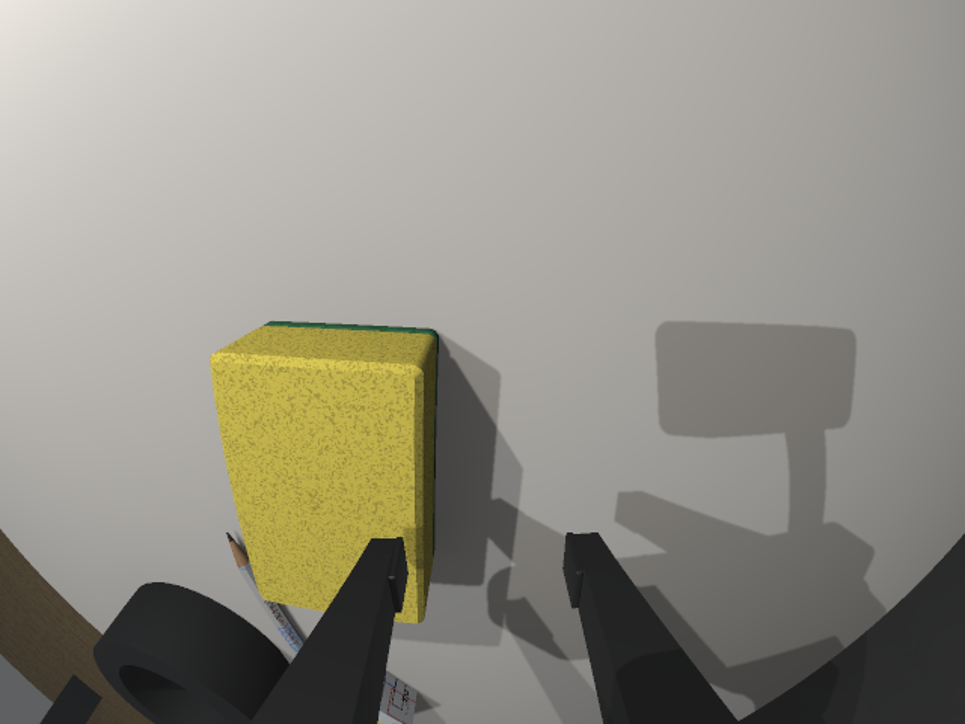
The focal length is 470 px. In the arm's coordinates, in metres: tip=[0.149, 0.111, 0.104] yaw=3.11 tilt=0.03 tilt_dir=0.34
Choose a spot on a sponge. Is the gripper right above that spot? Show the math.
Sponge: pixel (330, 453)
Where the gripper would land: (486, 462)
Error right in the image ≈ -0.040 m
Error up in the image ≈ 0.026 m
Image right, in the arm's axes = (cos(yaw), sin(yaw)) = (cos(3.11), sin(3.11)) = (-1.000, 0.032)
Image up, in the arm's axes = (-sin(yaw), cos(yaw)) = (-0.032, -1.000)
Move = error right × image right + error up × image up = -0.040 × (-1.000, 0.032) + 0.026 × (-0.032, -1.000) = (0.039, -0.027) m
Target = tip + move = (0.149, 0.111) + (0.039, -0.027) = (0.188, 0.084) m
Length of the move = √(0.039² + (-0.027)²) = 0.047 m
Lined up (within 0.02 m)? 0.047 ≥ 0.02, so no
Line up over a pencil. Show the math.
Pencil: pixel (270, 607)
Where the gripper would land: (486, 462)
Error right in the image ≈ -0.101 m
Error up in the image ≈ -0.078 m
Image right, in the arm's axes = (cos(yaw), sin(yaw)) = (cos(3.11), sin(3.11)) = (-1.000, 0.032)
Image up, in the arm's axes = (-sin(yaw), cos(yaw)) = (-0.032, -1.000)
Move = error right × image right + error up × image up = -0.101 × (-1.000, 0.032) + (-0.078) × (-0.032, -1.000) = (0.103, 0.075) m
Target = tip + move = (0.149, 0.111) + (0.103, 0.075) = (0.252, 0.186) m
Length of the move = √(0.103² + 0.075²) = 0.127 m
Lined up already (within 0.02 m)? 0.127 ≥ 0.02, so no
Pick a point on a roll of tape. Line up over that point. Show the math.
Roll of tape: pixel (187, 656)
Where the gripper would land: (486, 462)
Error right in the image ≈ -0.139 m
Error up in the image ≈ -0.091 m
Image right, in the arm's axes = (cos(yaw), sin(yaw)) = (cos(3.11), sin(3.11)) = (-1.000, 0.032)
Image up, in the arm's axes = (-sin(yaw), cos(yaw)) = (-0.032, -1.000)
Move = error right × image right + error up × image up = -0.139 × (-1.000, 0.032) + (-0.091) × (-0.032, -1.000) = (0.142, 0.087) m
Target = tip + move = (0.149, 0.111) + (0.142, 0.087) = (0.291, 0.198) m
Length of the move = √(0.142² + 0.087²) = 0.167 m
Lined up already (within 0.02 m)? 0.167 ≥ 0.02, so no
